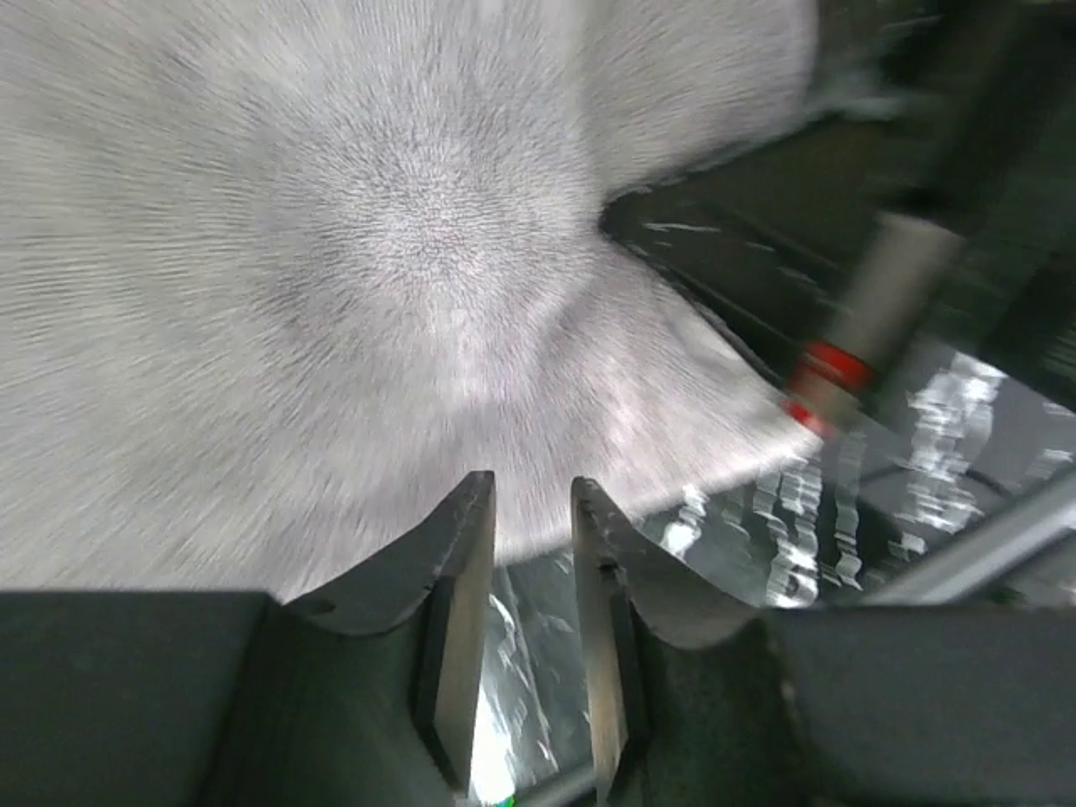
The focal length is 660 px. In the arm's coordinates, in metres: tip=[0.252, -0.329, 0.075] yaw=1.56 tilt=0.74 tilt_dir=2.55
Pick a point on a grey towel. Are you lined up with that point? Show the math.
Grey towel: pixel (311, 284)
Where the gripper would land, going straight down: (453, 431)
Gap right in the image: about -0.037 m
Gap up in the image: about 0.044 m
Image right, in the arm's axes = (cos(yaw), sin(yaw)) = (cos(1.56), sin(1.56)) = (0.011, 1.000)
Image up, in the arm's axes = (-sin(yaw), cos(yaw)) = (-1.000, 0.011)
Move = gap right * image right + gap up * image up = -0.037 * (0.011, 1.000) + 0.044 * (-1.000, 0.011) = (-0.044, -0.037) m
Target = tip + move = (0.252, -0.329) + (-0.044, -0.037) = (0.208, -0.366) m
Length of the move = sqrt((-0.044)^2 + (-0.037)^2) = 0.057 m
Lined up (within 0.02 m)? 0.057 >= 0.02, so no
